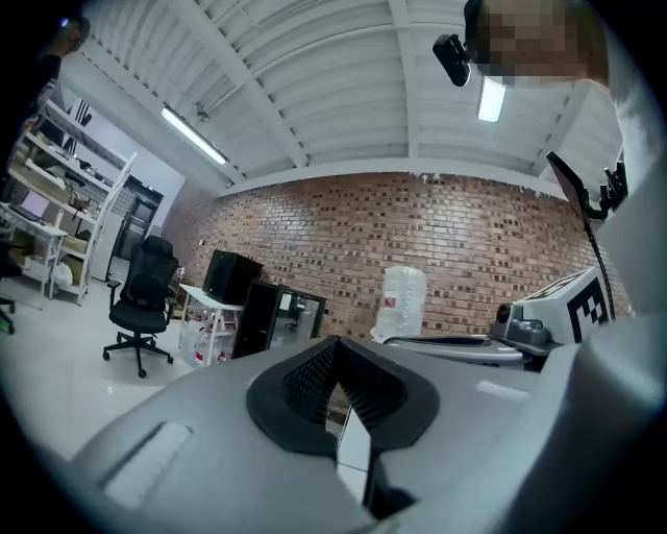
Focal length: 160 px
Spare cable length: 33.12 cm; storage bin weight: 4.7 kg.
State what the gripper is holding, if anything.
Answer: The gripper doesn't appear to be holding anything.
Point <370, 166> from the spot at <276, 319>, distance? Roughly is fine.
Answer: 1.8 m.
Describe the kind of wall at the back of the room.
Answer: A brown brick wall.
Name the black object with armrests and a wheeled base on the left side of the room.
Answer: It is an office chair.
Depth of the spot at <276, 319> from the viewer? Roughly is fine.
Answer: 1.0 m.
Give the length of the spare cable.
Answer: 33.12 cm
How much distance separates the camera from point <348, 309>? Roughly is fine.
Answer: 1.2 m.
